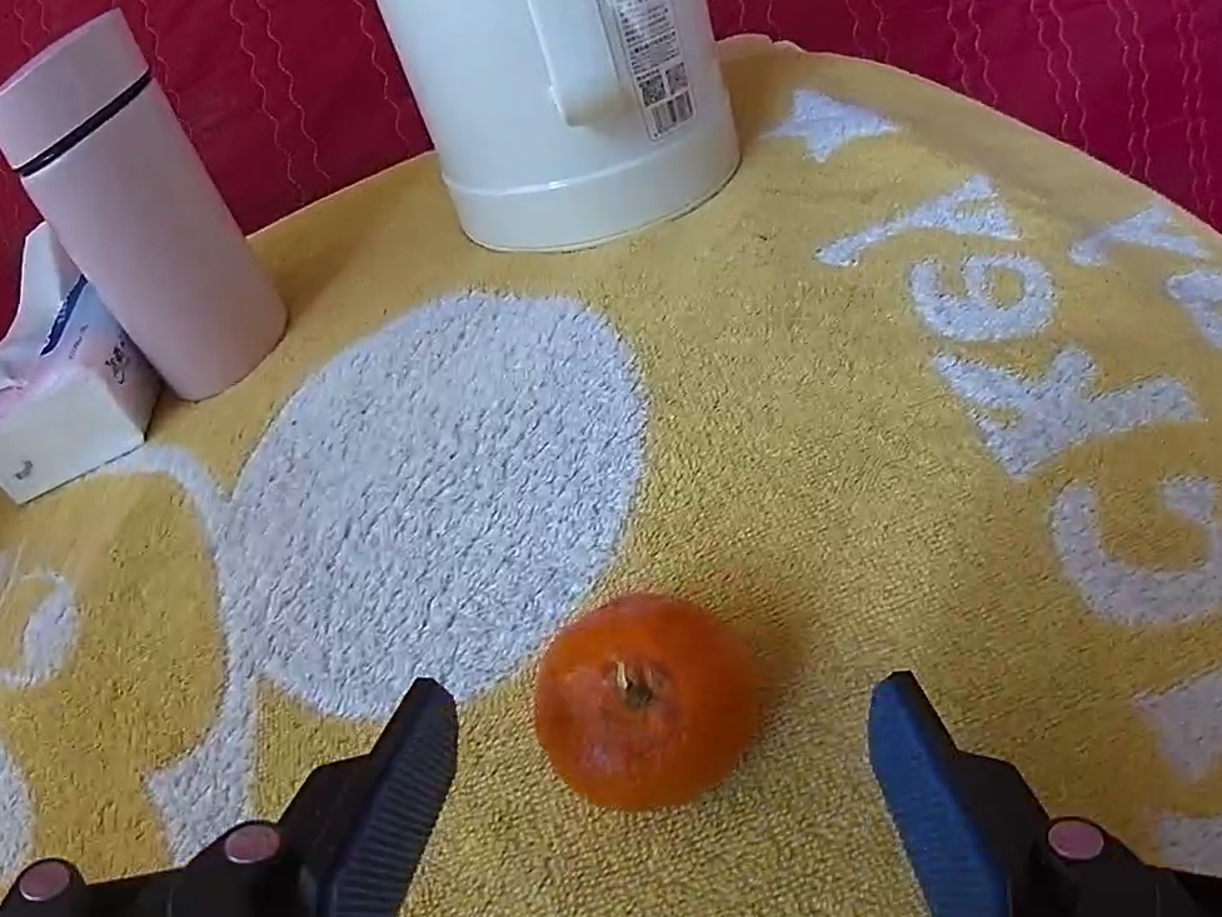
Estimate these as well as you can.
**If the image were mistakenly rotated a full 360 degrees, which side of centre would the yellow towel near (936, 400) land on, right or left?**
right

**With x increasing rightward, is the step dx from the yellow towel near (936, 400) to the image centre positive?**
no

